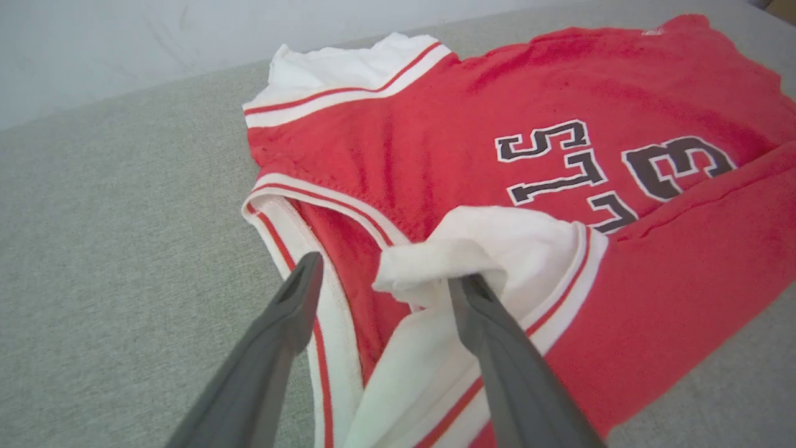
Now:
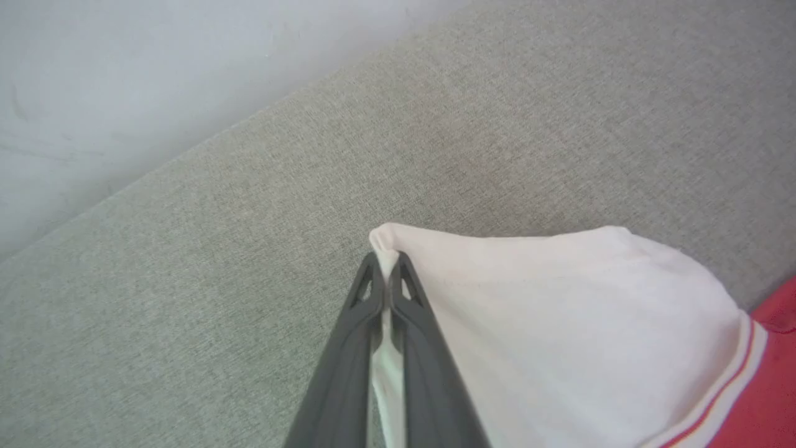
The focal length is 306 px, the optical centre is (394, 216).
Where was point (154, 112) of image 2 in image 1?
[252, 56]
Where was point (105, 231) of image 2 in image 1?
[228, 68]
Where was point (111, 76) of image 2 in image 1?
[239, 21]
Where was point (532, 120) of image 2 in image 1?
[481, 42]
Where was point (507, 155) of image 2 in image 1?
[465, 52]
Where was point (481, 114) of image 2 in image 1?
[453, 39]
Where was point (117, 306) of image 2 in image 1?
[230, 93]
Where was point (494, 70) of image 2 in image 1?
[464, 26]
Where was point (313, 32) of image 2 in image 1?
[361, 28]
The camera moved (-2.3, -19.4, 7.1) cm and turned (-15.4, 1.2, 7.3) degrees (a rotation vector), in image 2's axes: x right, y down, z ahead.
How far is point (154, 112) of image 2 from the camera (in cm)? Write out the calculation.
In image 1: (252, 56)
Lens distortion: small
Corrected for the turn = (252, 56) rotated by (15.4, -1.2, -7.3) degrees = (185, -46)
Parallax in y = -46 − 112 = -158 px
Pixels from centre = -46 − 216 = -262 px
Depth = (focal length × move down − pixels from centre × move ahead) ÷ parallax = (306 × (-19.4) − (-262) × 7.1) ÷ (-158) = (-5936.4 − (-1860.2)) ÷ (-158) = -4076.2 ÷ (-158) = 25.8 cm
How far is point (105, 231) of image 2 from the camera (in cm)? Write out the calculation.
In image 1: (228, 68)
Lens distortion: too large to triangulate
Depth by eye ≈ 16.1 cm
